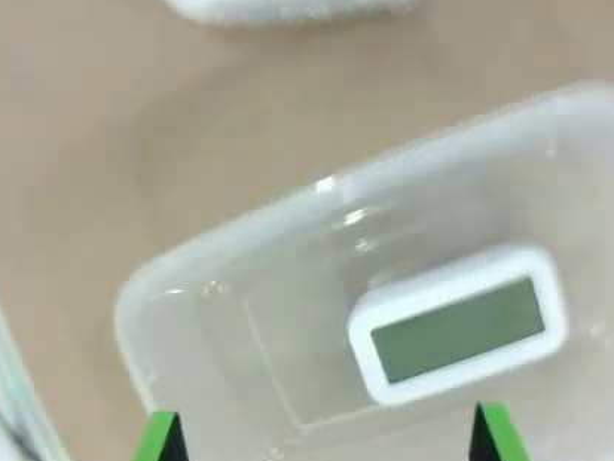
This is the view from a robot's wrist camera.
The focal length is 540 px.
Q: what is distance of point 318,133 to the camera
A: Roughly 37.6 centimetres.
Q: what is distance of point 244,73 to the camera
A: Roughly 37.8 centimetres.
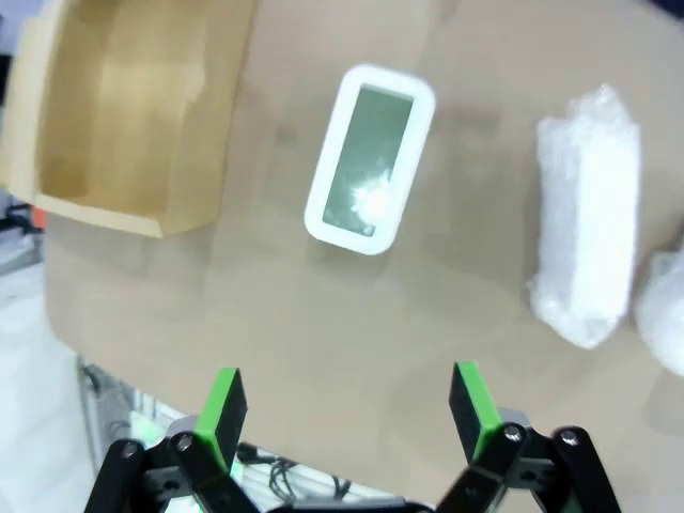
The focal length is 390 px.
Q: what is distance of point 57,266 to the camera
A: Roughly 41.7 centimetres.
Q: what is distance of point 560,46 to the camera
A: Roughly 26.3 centimetres.
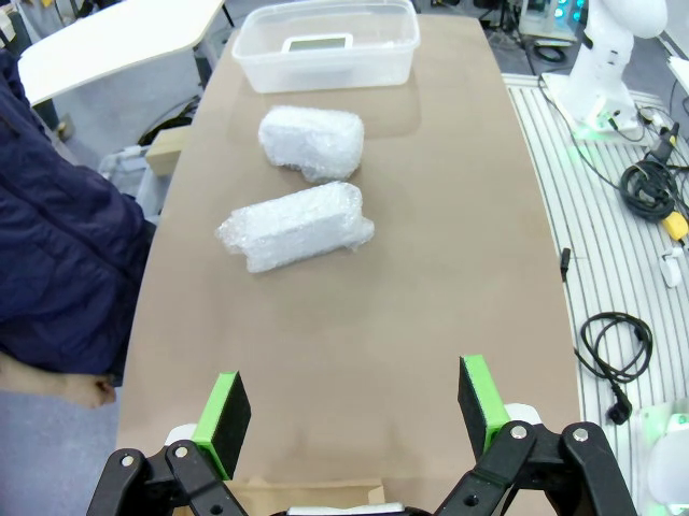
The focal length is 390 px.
Q: what is distance of point 123,180 to the camera
A: Roughly 184.9 centimetres.
Q: what is distance of point 96,185 to the camera
A: Roughly 55.9 centimetres.
